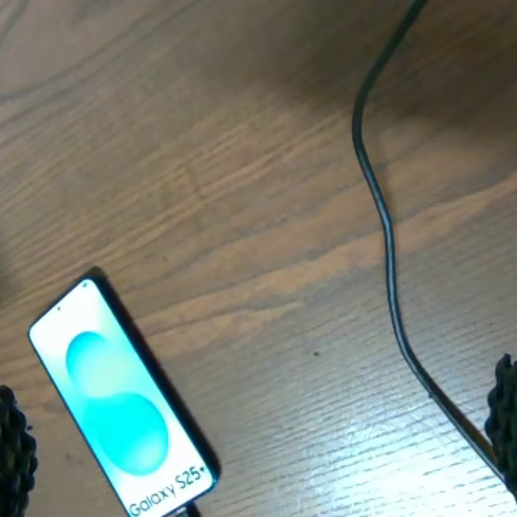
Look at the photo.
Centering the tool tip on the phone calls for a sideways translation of 71 millimeters to the left.
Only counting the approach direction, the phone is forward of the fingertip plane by 157 millimeters.
